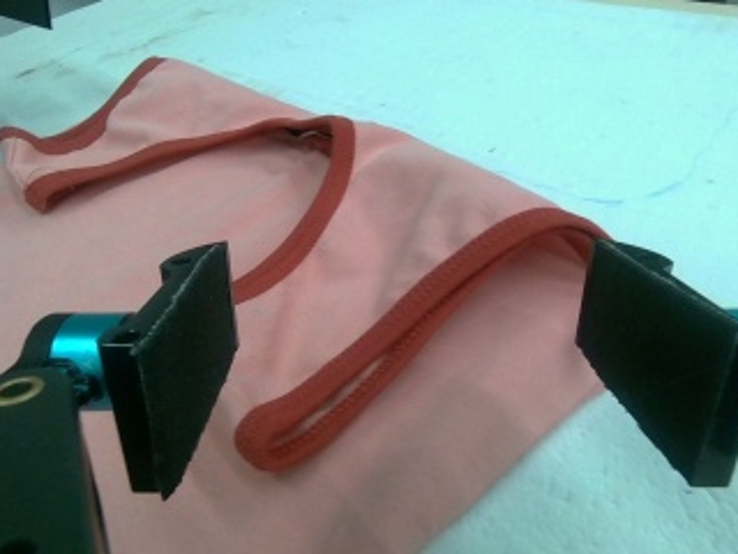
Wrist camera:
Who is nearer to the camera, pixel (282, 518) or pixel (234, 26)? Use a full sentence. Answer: From the camera's viewpoint, the closer of pixel (282, 518) and pixel (234, 26) is pixel (282, 518).
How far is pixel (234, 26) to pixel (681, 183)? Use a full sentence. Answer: Pixel (681, 183) lies at a distance from pixel (234, 26) of about 36.2 cm.
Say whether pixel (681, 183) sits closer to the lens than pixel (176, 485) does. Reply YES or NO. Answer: NO
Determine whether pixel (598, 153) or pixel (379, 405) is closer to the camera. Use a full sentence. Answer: When pixel (598, 153) and pixel (379, 405) are compared by distance to the camera, the closer is pixel (379, 405).
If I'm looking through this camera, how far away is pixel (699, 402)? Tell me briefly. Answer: The scene depth at pixel (699, 402) is 7.0 cm.
